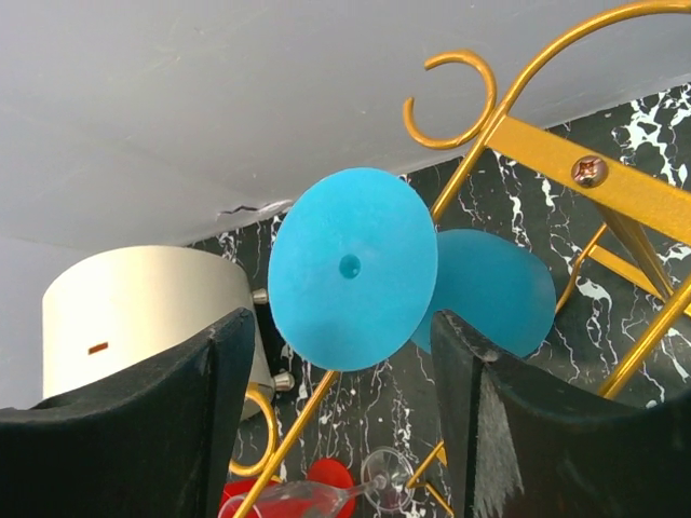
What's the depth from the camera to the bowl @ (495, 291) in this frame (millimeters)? 222 mm
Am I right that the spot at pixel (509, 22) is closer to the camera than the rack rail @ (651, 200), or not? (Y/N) N
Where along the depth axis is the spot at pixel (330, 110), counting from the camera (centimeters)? 47.1 cm
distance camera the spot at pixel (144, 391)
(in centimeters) 8.2 cm
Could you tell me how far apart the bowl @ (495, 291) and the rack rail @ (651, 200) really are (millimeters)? 110 mm
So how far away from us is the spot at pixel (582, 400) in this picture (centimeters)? 7.3 cm
